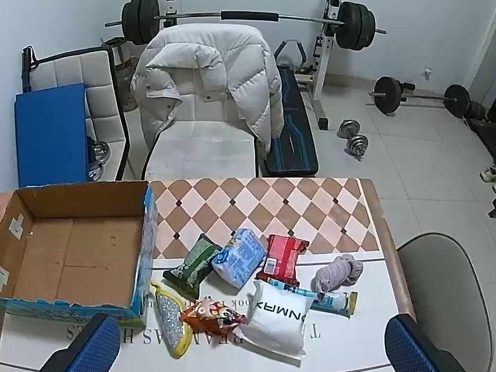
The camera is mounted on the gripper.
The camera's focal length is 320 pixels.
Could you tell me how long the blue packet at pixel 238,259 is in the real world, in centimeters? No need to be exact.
10 cm
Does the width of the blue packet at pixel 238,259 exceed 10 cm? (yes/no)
No
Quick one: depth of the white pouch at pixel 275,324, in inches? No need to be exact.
20 in
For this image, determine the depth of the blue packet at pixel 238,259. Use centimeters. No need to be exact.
57 cm
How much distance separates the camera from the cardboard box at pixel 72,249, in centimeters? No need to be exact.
60 cm
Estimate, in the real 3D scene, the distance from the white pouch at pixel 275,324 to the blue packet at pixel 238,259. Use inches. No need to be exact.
5 in
